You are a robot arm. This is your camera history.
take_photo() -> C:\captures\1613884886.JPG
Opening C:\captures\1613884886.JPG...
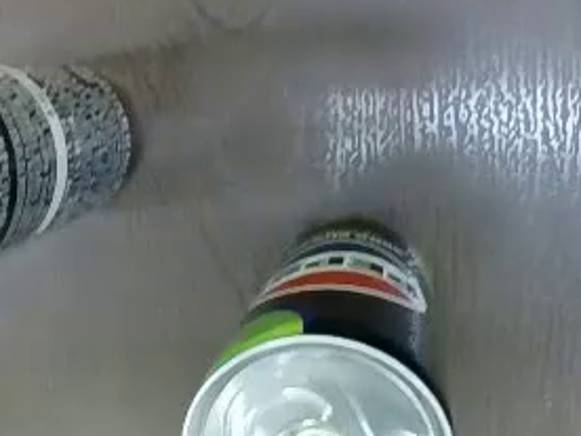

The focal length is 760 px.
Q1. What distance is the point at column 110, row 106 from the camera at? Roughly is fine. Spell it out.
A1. two hundred thirty-one millimetres

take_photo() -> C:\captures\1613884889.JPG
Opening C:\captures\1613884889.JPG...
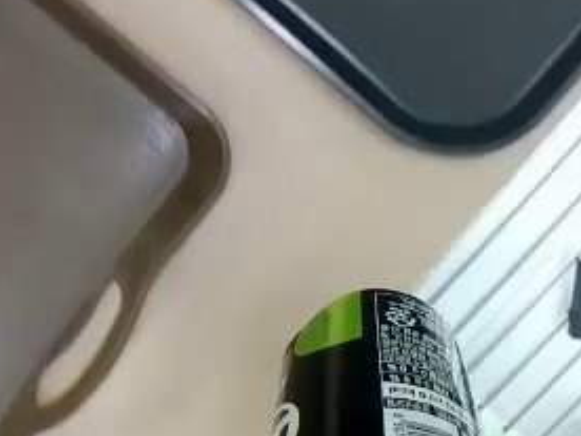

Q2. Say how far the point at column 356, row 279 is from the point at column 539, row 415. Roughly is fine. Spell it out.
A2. two hundred sixty-eight millimetres

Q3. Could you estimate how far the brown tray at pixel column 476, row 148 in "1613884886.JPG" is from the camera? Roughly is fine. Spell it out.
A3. two hundred thirty-six millimetres

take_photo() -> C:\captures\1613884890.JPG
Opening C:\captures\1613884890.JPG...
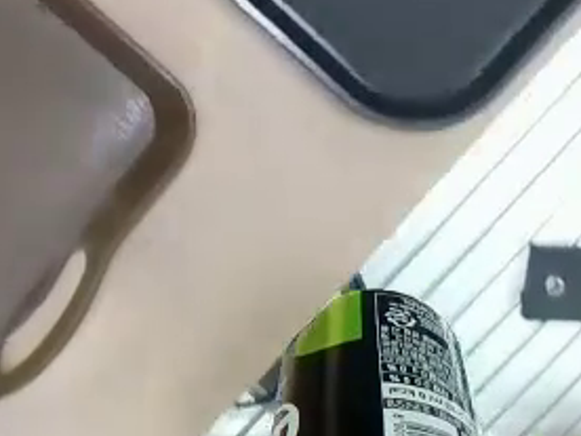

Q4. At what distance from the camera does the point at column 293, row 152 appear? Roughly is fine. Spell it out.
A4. four hundred two millimetres

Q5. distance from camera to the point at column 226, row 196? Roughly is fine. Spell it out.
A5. four hundred five millimetres

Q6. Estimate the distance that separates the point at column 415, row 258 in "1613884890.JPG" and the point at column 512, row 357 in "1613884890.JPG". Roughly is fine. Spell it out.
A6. one hundred eighteen millimetres

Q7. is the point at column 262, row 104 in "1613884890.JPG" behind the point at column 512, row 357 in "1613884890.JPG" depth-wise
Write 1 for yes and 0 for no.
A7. 0

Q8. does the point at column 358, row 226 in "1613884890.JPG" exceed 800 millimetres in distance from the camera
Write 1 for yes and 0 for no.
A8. 0

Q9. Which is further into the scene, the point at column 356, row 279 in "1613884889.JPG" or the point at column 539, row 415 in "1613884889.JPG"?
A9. the point at column 539, row 415 in "1613884889.JPG"

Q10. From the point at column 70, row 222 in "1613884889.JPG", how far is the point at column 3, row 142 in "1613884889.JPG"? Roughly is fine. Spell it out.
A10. fifty-six millimetres

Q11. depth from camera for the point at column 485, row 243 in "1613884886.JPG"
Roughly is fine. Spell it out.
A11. two hundred forty-one millimetres

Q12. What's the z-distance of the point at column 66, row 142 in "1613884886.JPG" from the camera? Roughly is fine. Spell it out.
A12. one hundred ninety-five millimetres

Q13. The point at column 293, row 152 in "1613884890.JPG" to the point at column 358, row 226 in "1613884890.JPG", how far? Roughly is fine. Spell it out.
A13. fifty-four millimetres

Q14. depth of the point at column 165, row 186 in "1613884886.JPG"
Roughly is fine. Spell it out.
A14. two hundred fifty-three millimetres

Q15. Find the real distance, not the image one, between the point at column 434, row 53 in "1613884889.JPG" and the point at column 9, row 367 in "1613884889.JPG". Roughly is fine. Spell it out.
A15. two hundred eighty-seven millimetres

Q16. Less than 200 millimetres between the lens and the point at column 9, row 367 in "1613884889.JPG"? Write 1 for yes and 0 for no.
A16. 0

